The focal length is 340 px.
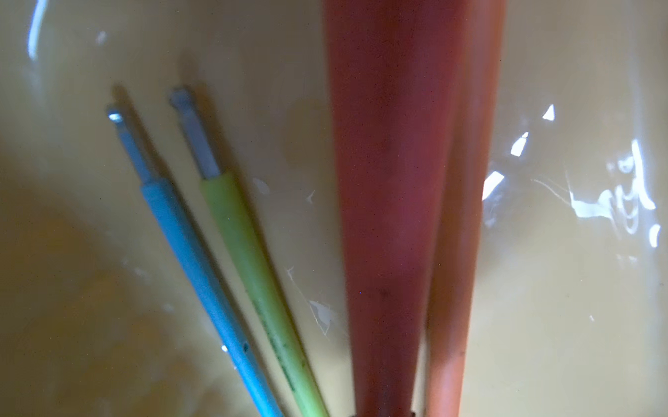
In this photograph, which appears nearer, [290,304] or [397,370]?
[397,370]

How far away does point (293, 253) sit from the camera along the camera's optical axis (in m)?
0.095

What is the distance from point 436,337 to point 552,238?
1.56 inches

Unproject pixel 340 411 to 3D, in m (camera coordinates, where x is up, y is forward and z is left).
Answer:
(-0.070, 0.118, -0.003)

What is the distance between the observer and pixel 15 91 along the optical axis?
0.277 feet

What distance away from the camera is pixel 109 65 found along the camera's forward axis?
82mm

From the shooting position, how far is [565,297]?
87mm

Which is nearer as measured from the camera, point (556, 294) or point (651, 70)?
point (651, 70)

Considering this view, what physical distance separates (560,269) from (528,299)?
0.012 meters

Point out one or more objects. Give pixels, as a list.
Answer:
- red-sleeved hex key (390, 193)

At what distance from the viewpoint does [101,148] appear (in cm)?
9.0

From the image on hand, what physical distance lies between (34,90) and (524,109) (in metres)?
0.107

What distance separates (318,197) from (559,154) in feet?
0.191

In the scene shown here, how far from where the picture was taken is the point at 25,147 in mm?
87

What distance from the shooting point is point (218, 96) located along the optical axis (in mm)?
80

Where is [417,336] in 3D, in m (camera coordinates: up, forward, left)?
(-0.027, 0.071, -0.019)

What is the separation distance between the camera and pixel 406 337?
0.228 feet
